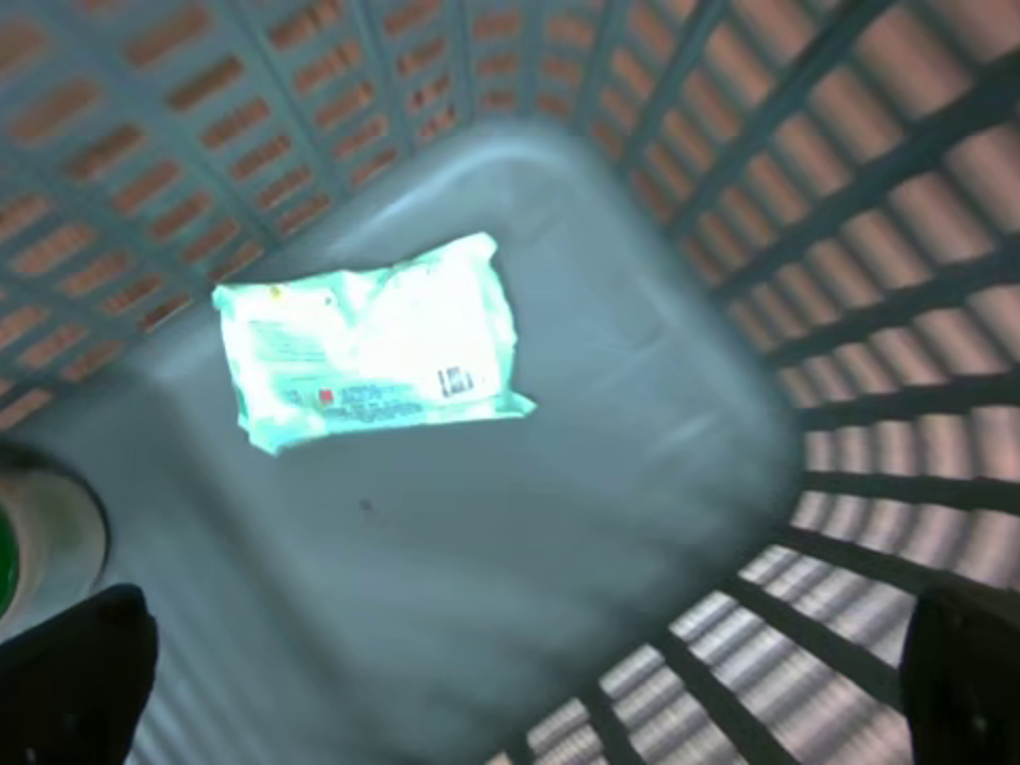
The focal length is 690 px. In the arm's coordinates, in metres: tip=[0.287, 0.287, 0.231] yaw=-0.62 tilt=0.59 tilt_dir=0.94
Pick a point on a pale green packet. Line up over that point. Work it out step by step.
Pale green packet: at (364, 349)
Going straight down, the gripper lands at: (490, 525)
Gap right in the image: about -0.052 m
Gap up in the image: about 0.073 m
Image right, in the arm's axes = (cos(yaw), sin(yaw)) = (cos(-0.62), sin(-0.62)) = (0.814, -0.581)
Image up, in the arm's axes = (-sin(yaw), cos(yaw)) = (0.581, 0.814)
Move = gap right * image right + gap up * image up = -0.052 * (0.814, -0.581) + 0.073 * (0.581, 0.814) = (0.000, 0.090) m
Goal = tip + move = (0.287, 0.287) + (0.000, 0.090) = (0.287, 0.377) m
Length of the move = sqrt(0.000^2 + 0.090^2) = 0.090 m
Already lined up (within 0.02 m)? 0.090 >= 0.02, so no
